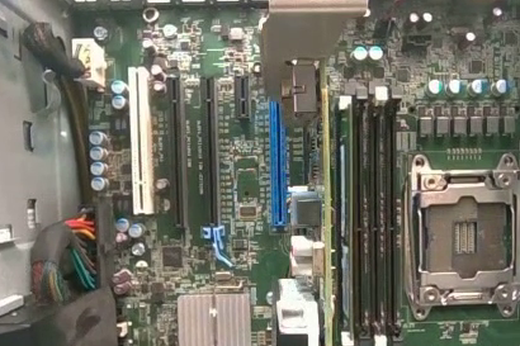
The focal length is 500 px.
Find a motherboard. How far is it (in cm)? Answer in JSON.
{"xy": [463, 293], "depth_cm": 31.1}
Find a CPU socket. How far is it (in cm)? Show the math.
Position in the image: (463, 226)
Edge pixels: (462, 170), (466, 304)
Apparent size = sqrt((466 - 462)^2 + (304 - 170)^2) = 134 px
True size: about 8.4 cm
Distance = focal length * true size / apparent size = 500 * 8.4 / 134 = 31.3 cm
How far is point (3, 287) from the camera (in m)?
0.218
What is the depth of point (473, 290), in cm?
31.2
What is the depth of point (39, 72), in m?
0.260
